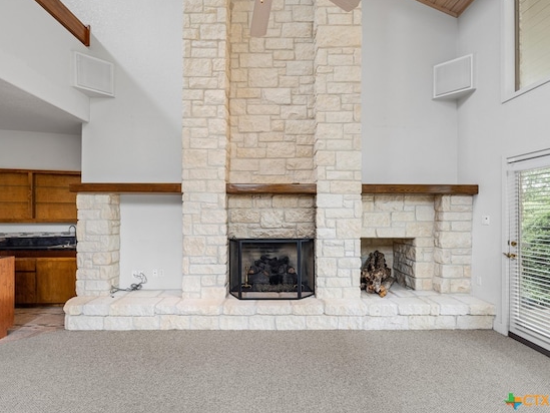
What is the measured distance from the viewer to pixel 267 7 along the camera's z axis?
2.00 m

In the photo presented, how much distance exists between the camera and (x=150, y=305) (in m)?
2.90

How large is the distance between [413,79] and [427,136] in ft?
2.37

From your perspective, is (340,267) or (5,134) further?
(5,134)

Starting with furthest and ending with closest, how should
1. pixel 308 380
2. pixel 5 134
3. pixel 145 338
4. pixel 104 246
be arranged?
pixel 5 134
pixel 104 246
pixel 145 338
pixel 308 380

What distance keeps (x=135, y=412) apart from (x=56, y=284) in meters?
2.64

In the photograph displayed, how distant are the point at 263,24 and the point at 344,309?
2621 millimetres

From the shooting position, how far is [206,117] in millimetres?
3124

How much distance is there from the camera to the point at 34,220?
3.96 metres

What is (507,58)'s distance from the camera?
2893 millimetres

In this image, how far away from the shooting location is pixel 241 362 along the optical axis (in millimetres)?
2280

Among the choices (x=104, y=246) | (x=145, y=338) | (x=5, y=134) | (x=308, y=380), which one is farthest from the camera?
(x=5, y=134)

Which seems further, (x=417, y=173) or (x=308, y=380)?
(x=417, y=173)

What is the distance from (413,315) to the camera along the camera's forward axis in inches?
116

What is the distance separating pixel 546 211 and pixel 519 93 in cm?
110

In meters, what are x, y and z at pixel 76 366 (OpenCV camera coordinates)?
(-1.54, 1.24, 2.22)

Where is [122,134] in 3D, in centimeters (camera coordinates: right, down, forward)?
(-186, -87, 351)

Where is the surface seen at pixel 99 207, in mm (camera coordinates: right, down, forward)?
(-1944, 6, 3181)

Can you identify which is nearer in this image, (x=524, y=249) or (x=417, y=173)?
(x=524, y=249)

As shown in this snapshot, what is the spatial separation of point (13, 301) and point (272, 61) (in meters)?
3.78

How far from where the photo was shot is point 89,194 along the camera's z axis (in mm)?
3178

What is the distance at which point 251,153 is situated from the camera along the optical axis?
139 inches

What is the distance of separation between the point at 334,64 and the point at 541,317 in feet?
9.99
